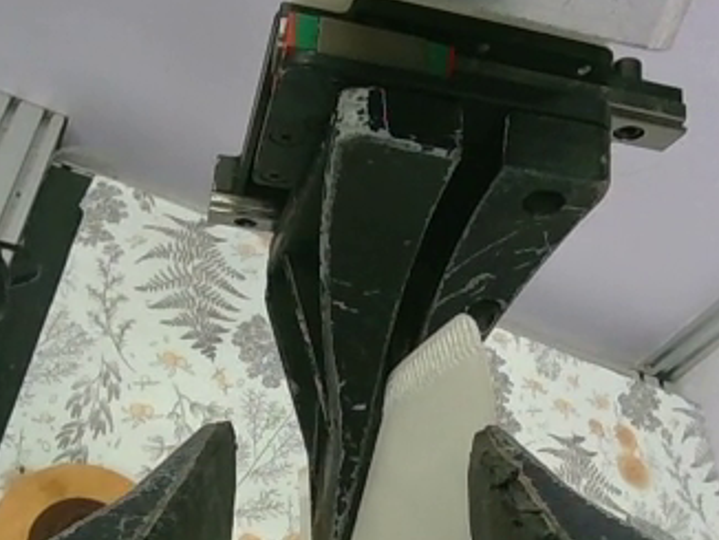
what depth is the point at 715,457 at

36.9 inches

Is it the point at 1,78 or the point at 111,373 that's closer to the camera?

The point at 111,373

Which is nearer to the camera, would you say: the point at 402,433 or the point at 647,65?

The point at 402,433

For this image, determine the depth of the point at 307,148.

6.9 inches

